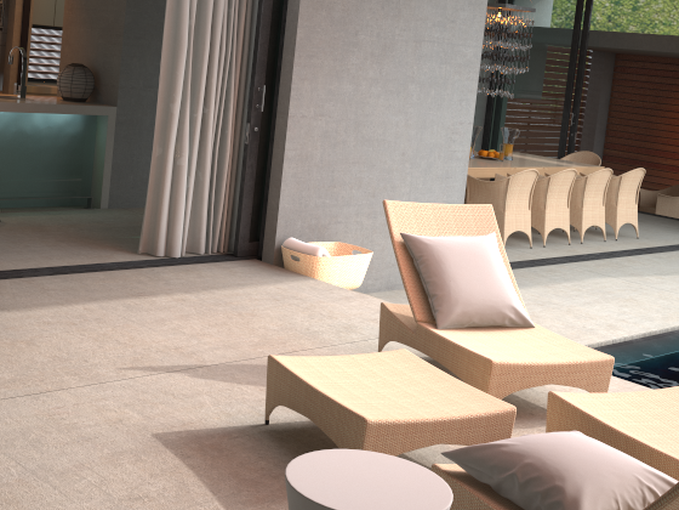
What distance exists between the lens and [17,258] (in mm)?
7010

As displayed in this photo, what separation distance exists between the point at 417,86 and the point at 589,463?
5.60m

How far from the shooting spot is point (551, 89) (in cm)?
1659

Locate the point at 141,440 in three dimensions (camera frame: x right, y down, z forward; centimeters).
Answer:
(-78, 73, 427)

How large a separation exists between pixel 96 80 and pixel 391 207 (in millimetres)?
4492

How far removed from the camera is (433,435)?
4.14 m

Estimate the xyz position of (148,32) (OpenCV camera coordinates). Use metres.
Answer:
(-1.67, -1.95, 9.19)

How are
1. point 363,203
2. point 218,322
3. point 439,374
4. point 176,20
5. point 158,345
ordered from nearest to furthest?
point 439,374, point 158,345, point 218,322, point 176,20, point 363,203

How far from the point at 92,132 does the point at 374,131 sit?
2572 millimetres

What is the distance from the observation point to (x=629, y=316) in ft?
29.6

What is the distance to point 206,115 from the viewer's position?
299 inches

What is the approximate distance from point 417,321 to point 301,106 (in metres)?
2.72

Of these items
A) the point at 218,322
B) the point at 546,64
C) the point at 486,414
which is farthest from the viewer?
the point at 546,64

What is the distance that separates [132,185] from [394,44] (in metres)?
2.73

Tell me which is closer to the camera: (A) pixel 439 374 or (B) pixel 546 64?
(A) pixel 439 374

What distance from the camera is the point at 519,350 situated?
5269 millimetres

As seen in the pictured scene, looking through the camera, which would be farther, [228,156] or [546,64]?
[546,64]

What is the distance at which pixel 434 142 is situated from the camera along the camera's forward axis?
8917 mm

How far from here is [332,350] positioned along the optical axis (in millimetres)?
5865

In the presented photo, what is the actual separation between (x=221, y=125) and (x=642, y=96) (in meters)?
13.5

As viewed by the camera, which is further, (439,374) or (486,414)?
(439,374)

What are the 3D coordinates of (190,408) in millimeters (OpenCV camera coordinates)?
(-645, 660, 4699)

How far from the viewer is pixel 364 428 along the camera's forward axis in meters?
3.97
